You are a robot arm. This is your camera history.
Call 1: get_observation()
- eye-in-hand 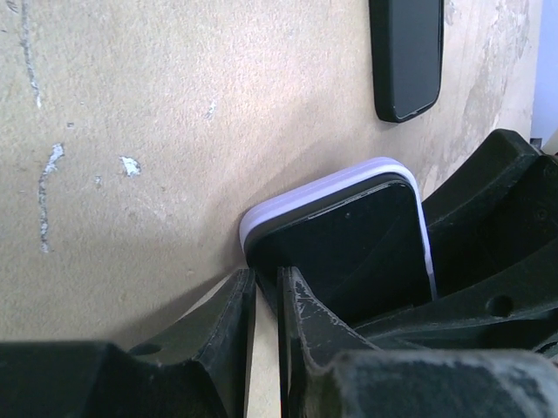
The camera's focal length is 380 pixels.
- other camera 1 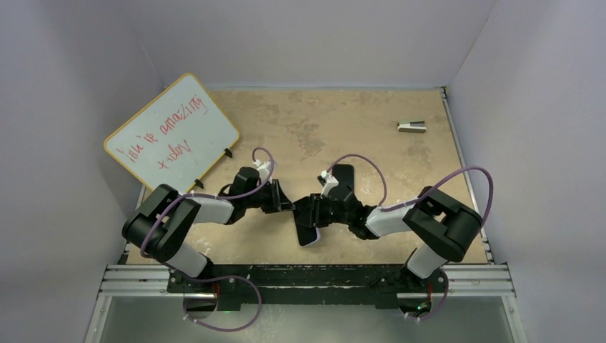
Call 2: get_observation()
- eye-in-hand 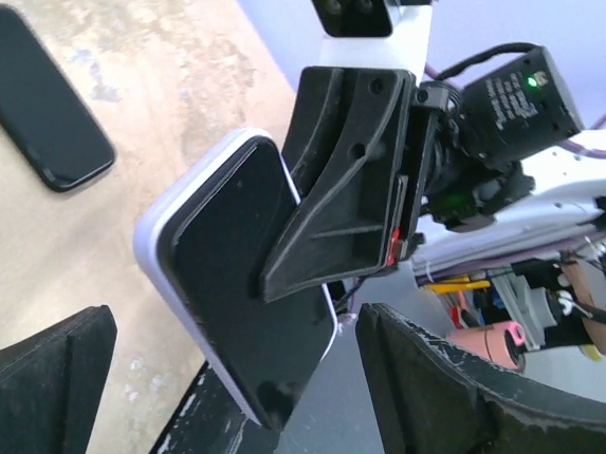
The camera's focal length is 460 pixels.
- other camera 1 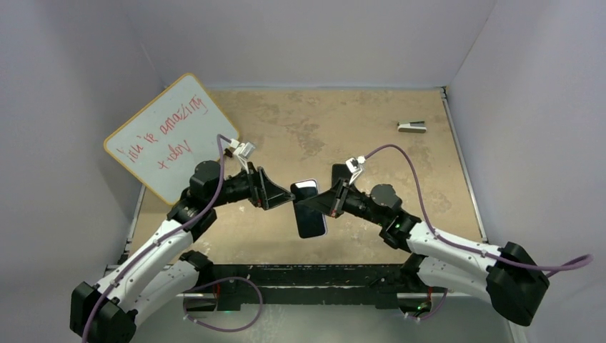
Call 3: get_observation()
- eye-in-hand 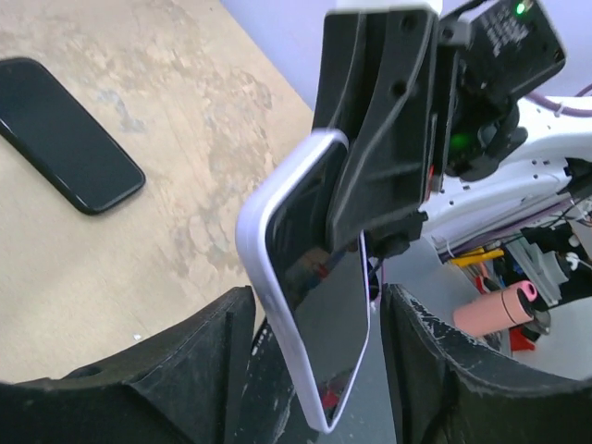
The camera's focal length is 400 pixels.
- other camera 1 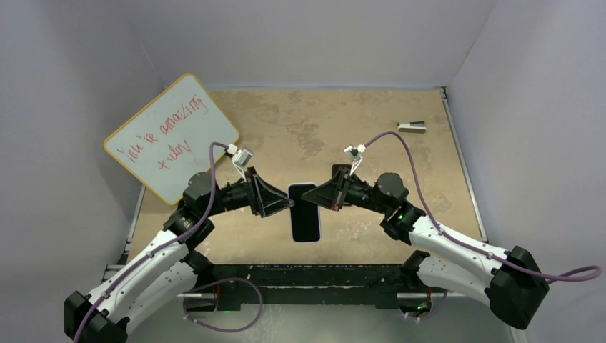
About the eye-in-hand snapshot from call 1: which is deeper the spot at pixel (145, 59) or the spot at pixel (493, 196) The spot at pixel (493, 196)
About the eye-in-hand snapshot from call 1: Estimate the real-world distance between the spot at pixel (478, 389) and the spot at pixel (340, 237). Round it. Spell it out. Five inches
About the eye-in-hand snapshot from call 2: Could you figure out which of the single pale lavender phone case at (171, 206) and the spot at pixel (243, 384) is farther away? The spot at pixel (243, 384)
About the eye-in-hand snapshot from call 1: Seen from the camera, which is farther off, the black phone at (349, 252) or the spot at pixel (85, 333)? The black phone at (349, 252)
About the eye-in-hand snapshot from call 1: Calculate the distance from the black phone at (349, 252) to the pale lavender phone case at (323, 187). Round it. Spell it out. One inch
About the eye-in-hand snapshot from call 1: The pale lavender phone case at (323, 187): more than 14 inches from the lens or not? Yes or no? No
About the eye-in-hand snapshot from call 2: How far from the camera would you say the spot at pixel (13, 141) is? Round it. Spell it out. Thirteen inches
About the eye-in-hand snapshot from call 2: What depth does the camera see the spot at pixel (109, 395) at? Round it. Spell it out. Thirteen inches
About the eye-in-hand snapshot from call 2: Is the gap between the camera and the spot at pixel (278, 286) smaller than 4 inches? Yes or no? No
